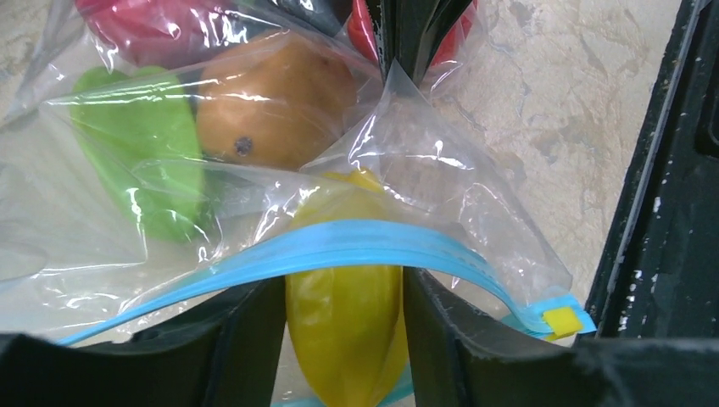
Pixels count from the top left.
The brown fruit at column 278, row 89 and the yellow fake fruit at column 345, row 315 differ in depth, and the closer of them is the yellow fake fruit.
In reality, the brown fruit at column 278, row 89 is 0.063 m wide.
